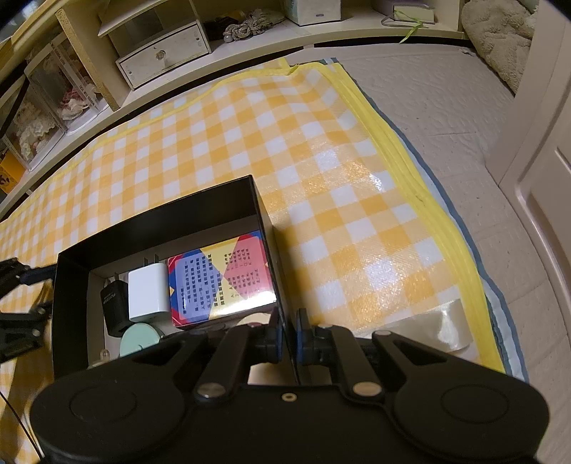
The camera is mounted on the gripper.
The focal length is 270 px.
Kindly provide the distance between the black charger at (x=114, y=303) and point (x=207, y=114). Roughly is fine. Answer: Looks like 9 inches.
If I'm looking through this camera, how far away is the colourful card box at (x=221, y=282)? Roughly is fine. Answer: It's 7 inches away.
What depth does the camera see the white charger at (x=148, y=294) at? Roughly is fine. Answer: It's roughly 7 inches from the lens.
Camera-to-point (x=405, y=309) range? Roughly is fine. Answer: The depth is 6 inches.
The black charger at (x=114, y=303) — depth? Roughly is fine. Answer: That's 8 inches.
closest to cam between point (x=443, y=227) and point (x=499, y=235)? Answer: Looks like point (x=443, y=227).
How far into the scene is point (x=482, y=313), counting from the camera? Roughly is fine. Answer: Depth: 6 inches.
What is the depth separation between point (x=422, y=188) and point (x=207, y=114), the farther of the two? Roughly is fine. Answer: 3 inches more distance.
